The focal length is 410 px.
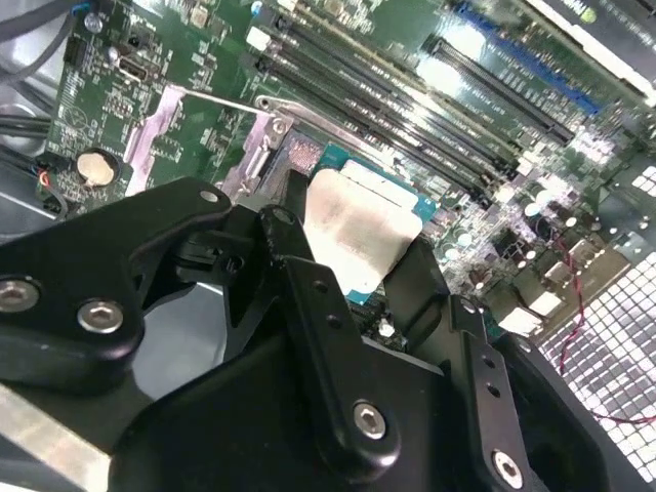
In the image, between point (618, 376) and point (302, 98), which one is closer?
point (302, 98)

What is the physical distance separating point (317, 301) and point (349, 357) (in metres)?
0.014

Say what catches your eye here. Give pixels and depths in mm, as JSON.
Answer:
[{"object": "cpu", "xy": [354, 227], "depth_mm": 140}]

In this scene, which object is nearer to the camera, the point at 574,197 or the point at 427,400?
the point at 427,400

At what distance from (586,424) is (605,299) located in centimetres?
24.5

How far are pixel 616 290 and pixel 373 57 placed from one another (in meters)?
0.239

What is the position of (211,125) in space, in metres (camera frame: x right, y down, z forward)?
(-0.062, -0.063, 0.219)

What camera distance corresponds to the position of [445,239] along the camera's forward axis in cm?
25.4

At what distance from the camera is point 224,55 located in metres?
0.201

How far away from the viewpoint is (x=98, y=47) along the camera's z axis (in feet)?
0.655

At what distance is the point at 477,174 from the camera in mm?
227

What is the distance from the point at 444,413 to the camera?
0.082 meters

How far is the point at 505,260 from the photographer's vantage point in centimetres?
26.2

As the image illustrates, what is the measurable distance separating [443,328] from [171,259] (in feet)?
0.244

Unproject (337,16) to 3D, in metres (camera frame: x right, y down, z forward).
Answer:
(0.005, -0.107, 0.190)

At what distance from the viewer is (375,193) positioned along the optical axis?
0.456 feet

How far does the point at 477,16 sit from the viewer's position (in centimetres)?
18.5

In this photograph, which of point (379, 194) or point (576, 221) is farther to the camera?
point (576, 221)
